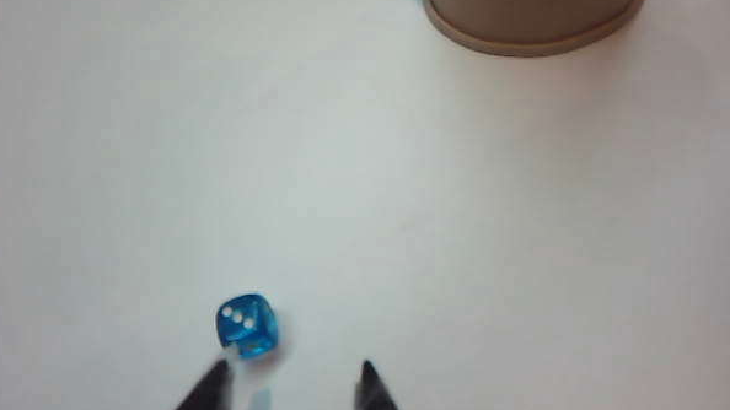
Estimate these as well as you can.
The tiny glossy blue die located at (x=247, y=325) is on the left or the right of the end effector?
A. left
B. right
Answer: A. left
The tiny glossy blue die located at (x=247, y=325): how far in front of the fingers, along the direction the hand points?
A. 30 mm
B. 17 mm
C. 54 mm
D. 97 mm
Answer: A. 30 mm
